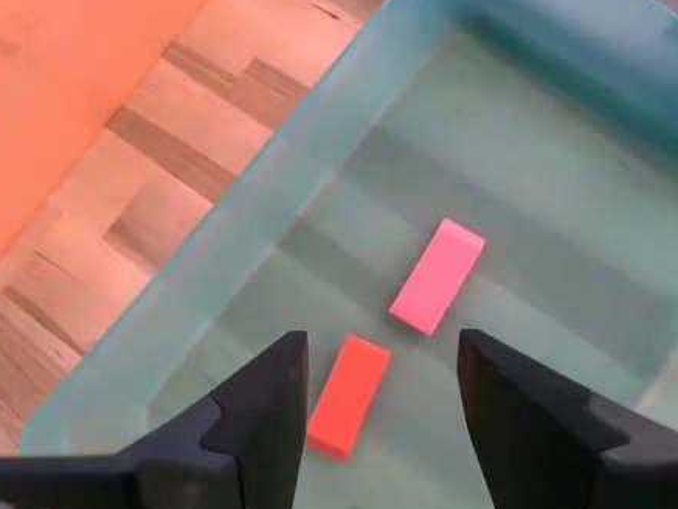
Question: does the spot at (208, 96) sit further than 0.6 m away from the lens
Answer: Nope.

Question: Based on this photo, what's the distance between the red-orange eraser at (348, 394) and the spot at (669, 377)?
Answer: It's about 0.140 m.

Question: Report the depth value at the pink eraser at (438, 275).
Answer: It's about 0.219 m away.

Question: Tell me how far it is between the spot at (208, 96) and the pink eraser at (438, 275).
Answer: 0.140 m

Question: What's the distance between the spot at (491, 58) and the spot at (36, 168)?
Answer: That's roughly 0.214 m.

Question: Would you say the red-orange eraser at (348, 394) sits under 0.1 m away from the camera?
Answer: Nope.

